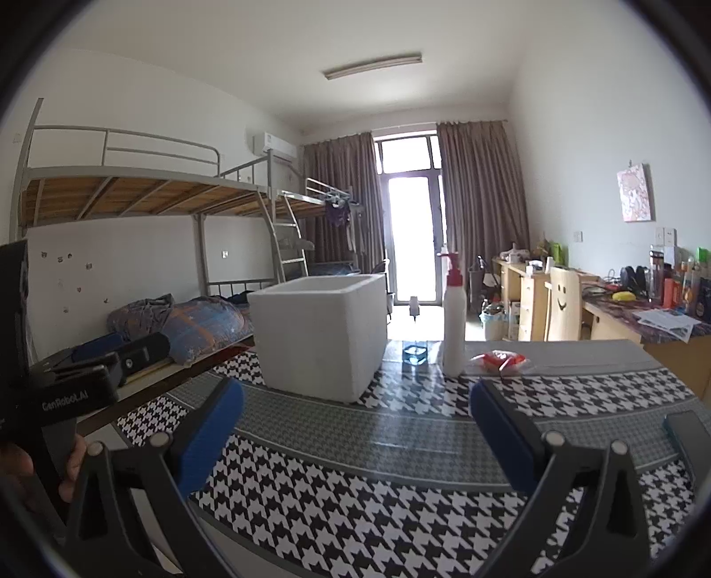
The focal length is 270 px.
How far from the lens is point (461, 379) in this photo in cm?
41.2

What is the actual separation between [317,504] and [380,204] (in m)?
3.989

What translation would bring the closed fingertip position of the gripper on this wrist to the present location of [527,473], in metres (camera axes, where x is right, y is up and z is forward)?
(0.050, -0.014, -0.072)

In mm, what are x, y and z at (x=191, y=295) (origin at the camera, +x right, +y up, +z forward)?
(-1649, 76, 2374)

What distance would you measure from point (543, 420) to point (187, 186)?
6.582 ft

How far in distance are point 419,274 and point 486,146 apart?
2229mm

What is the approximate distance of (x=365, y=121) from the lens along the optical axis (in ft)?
11.931

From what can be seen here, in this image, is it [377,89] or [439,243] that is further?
[439,243]

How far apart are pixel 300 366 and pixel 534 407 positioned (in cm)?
34.4

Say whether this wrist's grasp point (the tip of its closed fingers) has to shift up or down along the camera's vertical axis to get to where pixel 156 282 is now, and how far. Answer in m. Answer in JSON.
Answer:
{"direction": "up", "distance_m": 0.226}

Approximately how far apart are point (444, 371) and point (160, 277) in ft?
8.330

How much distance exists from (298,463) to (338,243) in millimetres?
4047

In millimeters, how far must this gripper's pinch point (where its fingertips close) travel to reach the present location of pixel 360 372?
263

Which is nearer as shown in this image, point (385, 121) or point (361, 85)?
point (361, 85)

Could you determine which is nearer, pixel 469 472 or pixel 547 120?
pixel 469 472

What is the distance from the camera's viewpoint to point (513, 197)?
314.4 cm

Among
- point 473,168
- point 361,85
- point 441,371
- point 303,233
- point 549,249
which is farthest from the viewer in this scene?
point 303,233

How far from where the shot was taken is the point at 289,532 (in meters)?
0.163

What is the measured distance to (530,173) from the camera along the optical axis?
2.645m

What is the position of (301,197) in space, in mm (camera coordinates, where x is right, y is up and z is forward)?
(-541, 1027, 2486)

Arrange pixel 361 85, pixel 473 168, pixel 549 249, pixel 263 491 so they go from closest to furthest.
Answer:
pixel 263 491
pixel 549 249
pixel 361 85
pixel 473 168

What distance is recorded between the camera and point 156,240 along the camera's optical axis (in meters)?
1.954

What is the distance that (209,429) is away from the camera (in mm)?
75

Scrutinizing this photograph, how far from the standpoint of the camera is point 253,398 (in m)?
0.396

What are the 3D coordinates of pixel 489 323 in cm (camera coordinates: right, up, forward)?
(128.0, -19.7, 240.7)

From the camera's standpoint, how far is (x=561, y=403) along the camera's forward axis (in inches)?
11.23

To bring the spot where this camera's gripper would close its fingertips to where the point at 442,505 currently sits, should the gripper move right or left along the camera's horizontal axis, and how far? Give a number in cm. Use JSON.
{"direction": "right", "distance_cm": 7.5}
